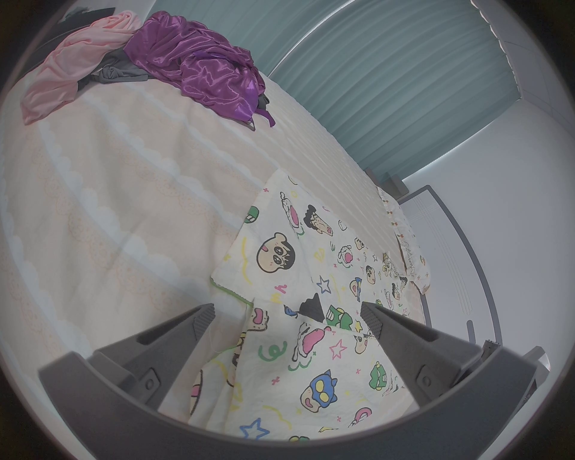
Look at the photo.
sensor-to-point at column 420, row 252 distance - 69.8 centimetres
distance from the point at column 250, row 216 to the point at column 222, row 324 - 11.0 centimetres
which nearer the point at column 250, row 216 vs the point at column 166, row 220 - the point at column 166, row 220
